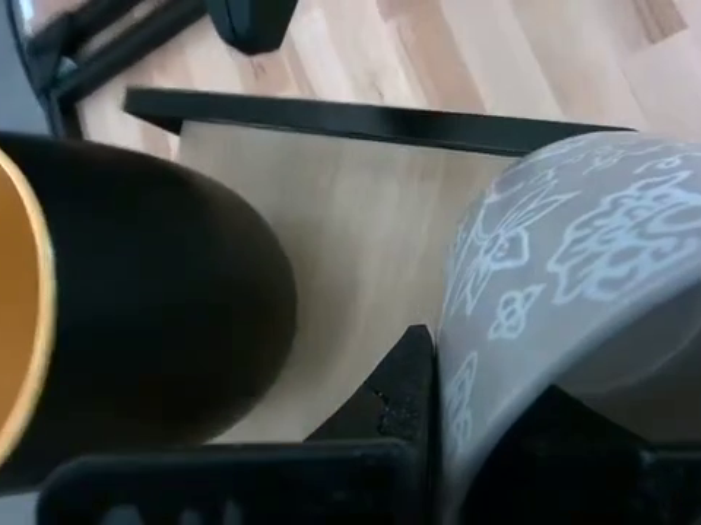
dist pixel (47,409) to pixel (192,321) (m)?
approx. 0.036 metres

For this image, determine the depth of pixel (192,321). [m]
approx. 0.130 metres

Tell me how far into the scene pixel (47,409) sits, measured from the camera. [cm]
approx. 10.6 centimetres

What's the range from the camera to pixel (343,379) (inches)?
approx. 6.9 inches

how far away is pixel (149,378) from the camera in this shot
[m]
approx. 0.122 metres

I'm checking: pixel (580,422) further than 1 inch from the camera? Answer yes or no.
yes

